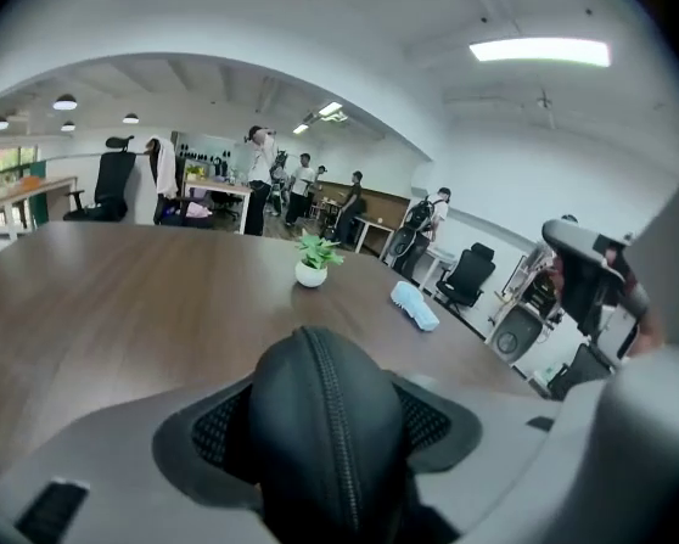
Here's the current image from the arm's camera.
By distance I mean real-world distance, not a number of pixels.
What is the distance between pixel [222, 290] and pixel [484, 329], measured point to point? 312 cm
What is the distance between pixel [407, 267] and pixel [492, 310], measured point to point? 138 cm
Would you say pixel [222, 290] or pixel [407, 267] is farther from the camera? Pixel [407, 267]
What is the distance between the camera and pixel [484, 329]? 223 cm
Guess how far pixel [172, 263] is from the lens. 26 cm
